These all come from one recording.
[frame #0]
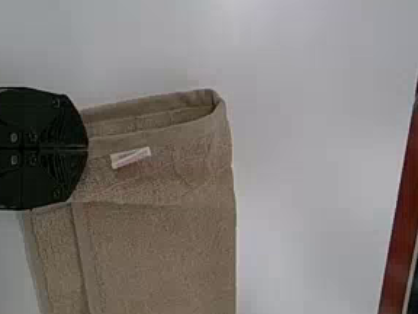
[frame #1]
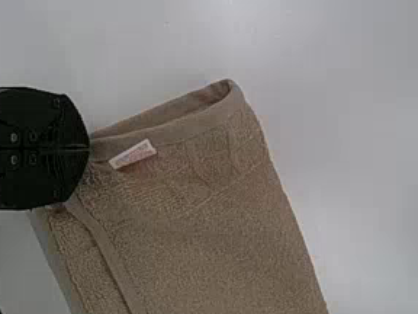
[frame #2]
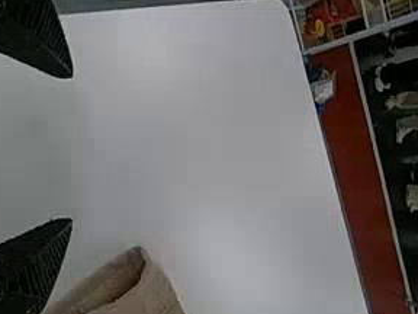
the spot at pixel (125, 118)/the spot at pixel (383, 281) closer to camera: The spot at pixel (125, 118).
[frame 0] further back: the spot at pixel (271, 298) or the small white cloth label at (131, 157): The spot at pixel (271, 298).
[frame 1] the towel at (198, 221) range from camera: 23.3 cm.
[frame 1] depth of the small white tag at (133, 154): 19.8 cm.
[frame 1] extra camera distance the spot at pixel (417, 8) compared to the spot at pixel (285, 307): 10.3 cm.
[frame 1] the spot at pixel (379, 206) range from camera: 33.0 cm.
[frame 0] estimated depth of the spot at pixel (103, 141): 21.0 cm.
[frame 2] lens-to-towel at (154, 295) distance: 27.4 cm.
